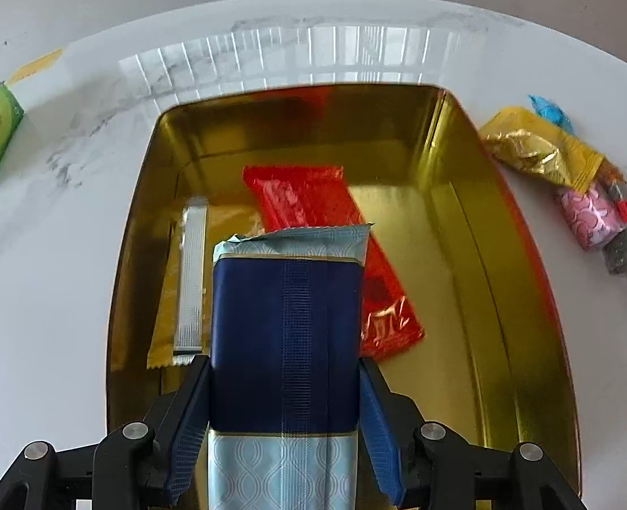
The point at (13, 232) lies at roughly 20.2 cm from the camera.
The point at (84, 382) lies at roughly 15.1 cm from the camera.
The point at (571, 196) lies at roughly 18.6 cm from the camera.
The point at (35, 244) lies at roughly 19.6 cm from the camera.
